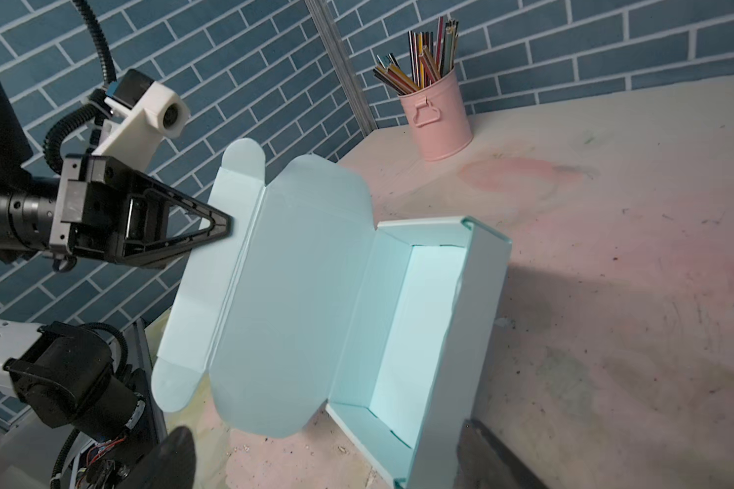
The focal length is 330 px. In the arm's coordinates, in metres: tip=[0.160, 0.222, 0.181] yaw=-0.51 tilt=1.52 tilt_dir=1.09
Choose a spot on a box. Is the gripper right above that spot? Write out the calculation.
Box: pixel (322, 307)
Going straight down, the gripper lands: below the image
Offset right in the image ≈ -0.038 m
Offset up in the image ≈ 0.160 m
Image right, in the arm's axes = (cos(yaw), sin(yaw)) = (cos(-0.51), sin(-0.51)) = (0.873, -0.488)
Image up, in the arm's axes = (-sin(yaw), cos(yaw)) = (0.488, 0.873)
Move = offset right · image right + offset up · image up = -0.038 · (0.873, -0.488) + 0.160 · (0.488, 0.873) = (0.045, 0.158) m
New position = tip + move = (0.160, 0.222) + (0.045, 0.158) = (0.205, 0.380) m
Length of the move = √(0.045² + 0.158²) = 0.164 m
Lined up (within 0.02 m)? 0.164 ≥ 0.02, so no
